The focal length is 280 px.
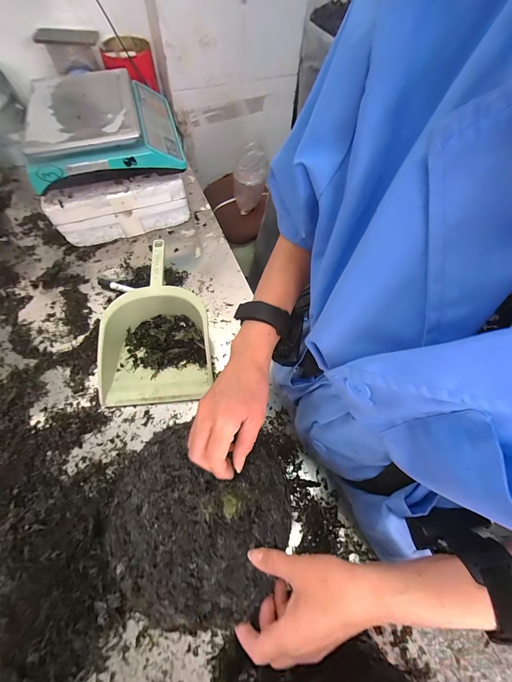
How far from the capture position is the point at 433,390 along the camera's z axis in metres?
0.156

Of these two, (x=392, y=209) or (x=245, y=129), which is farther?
(x=245, y=129)

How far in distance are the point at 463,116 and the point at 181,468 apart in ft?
1.219

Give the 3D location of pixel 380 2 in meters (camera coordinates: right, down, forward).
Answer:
(0.066, -0.181, 0.152)

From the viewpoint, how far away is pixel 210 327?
2.143 ft

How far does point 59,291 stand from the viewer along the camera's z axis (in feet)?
2.260

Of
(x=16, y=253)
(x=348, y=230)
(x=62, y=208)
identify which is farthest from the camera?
(x=16, y=253)

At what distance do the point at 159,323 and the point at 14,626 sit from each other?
51.4cm

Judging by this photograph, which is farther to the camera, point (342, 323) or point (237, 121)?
point (237, 121)

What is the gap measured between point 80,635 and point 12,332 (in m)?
0.575

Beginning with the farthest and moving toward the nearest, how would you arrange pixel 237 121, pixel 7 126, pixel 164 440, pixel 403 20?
pixel 237 121
pixel 7 126
pixel 164 440
pixel 403 20

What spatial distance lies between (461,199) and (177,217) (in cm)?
75.3

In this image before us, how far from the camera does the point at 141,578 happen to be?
294 mm

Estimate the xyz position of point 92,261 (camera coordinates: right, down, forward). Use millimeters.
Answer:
(-424, -208, 741)

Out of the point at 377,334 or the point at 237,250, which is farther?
the point at 237,250

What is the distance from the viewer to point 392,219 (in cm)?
17.1

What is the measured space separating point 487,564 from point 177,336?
56.2 cm

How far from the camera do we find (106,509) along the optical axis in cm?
47.9

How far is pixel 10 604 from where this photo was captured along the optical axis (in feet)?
1.392

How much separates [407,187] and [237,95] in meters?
1.081

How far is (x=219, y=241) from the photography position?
78.0cm

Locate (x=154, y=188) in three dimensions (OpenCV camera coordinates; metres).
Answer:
(-0.248, -0.372, 0.694)

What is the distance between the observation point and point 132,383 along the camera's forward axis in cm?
58.0
